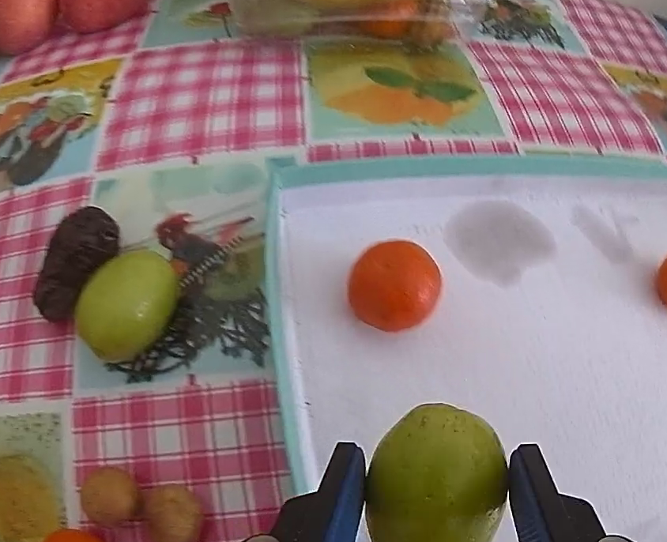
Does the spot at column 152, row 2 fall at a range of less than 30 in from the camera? Yes
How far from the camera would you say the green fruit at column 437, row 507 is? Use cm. 9.5 cm
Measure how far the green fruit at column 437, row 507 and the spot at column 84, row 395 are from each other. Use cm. 17.1 cm
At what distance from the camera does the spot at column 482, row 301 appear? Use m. 0.221 m
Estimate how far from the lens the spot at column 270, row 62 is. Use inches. 11.9 in
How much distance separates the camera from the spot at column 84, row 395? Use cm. 19.7 cm
